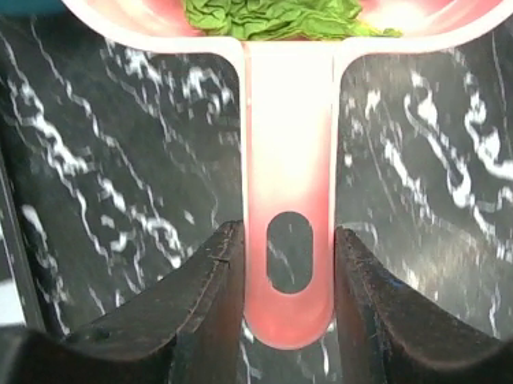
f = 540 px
> 0.01 m of clearance, enough for the handle at (289,88)? Answer yes or no.
no
> how long is the thing, the handle at (289,88)
Probably 0.079 m.
